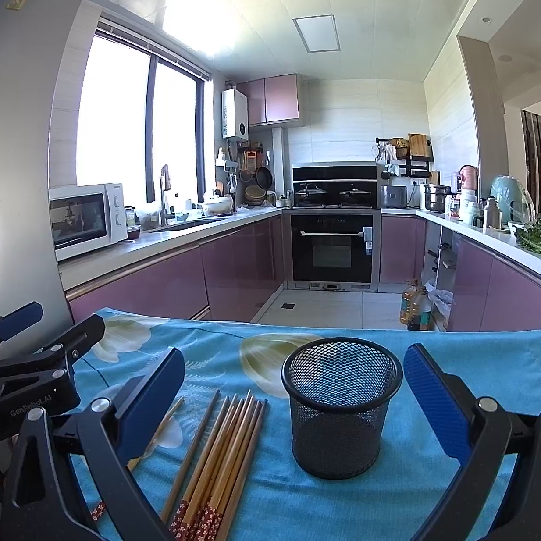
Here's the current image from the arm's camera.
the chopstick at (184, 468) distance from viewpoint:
18 cm
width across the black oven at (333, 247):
76 cm
